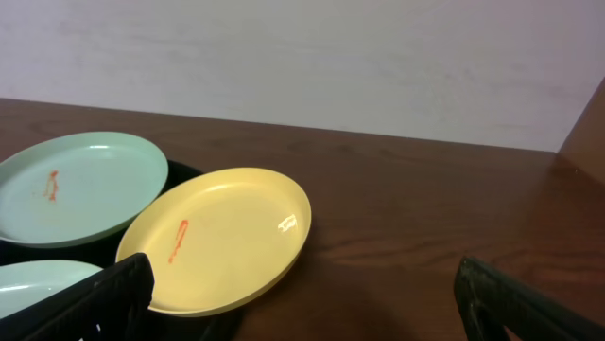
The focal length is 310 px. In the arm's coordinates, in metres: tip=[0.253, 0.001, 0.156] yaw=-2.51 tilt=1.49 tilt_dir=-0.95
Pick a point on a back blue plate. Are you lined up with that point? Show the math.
Back blue plate: at (76, 188)
Where the gripper would land, going straight down: below the picture
Gap right in the picture ≈ -0.254 m
Gap up in the picture ≈ 0.230 m
Picture right, in the arm's axes = (cos(yaw), sin(yaw)) = (cos(-2.51), sin(-2.51)) = (-0.807, -0.590)
Picture up, in the arm's axes = (-sin(yaw), cos(yaw)) = (0.590, -0.807)
Move = gap right × picture right + gap up × picture up = -0.254 × (-0.807, -0.590) + 0.230 × (0.590, -0.807) = (0.341, -0.036) m
Goal = tip + move = (0.253, 0.001) + (0.341, -0.036) = (0.594, -0.035) m
Distance to move = √(0.341² + (-0.036)²) = 0.343 m
Lined up (within 0.02 m)? 0.343 ≥ 0.02, so no
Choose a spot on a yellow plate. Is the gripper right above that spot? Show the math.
Yellow plate: at (222, 237)
Where the gripper would land, going straight down: below the picture
Gap right in the picture ≈ -0.073 m
Gap up in the picture ≈ 0.178 m
Picture right, in the arm's axes = (cos(yaw), sin(yaw)) = (cos(-2.51), sin(-2.51)) = (-0.807, -0.590)
Picture up, in the arm's axes = (-sin(yaw), cos(yaw)) = (0.590, -0.807)
Move = gap right × picture right + gap up × picture up = -0.073 × (-0.807, -0.590) + 0.178 × (0.590, -0.807) = (0.164, -0.101) m
Goal = tip + move = (0.253, 0.001) + (0.164, -0.101) = (0.417, -0.100) m
Distance to move = √(0.164² + (-0.101)²) = 0.193 m
Lined up (within 0.02 m)? 0.193 ≥ 0.02, so no
